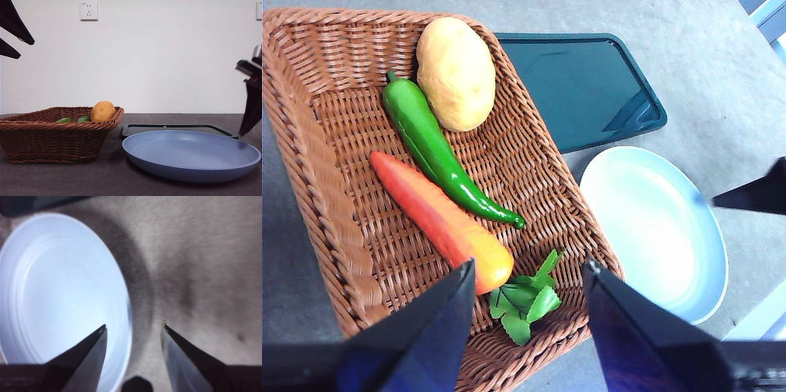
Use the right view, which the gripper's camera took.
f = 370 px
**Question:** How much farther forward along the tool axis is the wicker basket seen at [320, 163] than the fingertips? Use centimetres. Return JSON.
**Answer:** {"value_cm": 12.2}

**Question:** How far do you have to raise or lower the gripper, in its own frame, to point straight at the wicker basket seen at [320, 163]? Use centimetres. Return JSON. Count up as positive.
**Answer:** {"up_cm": 0.6}

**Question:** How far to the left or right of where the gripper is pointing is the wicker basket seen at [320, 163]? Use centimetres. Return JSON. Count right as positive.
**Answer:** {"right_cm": -13.7}

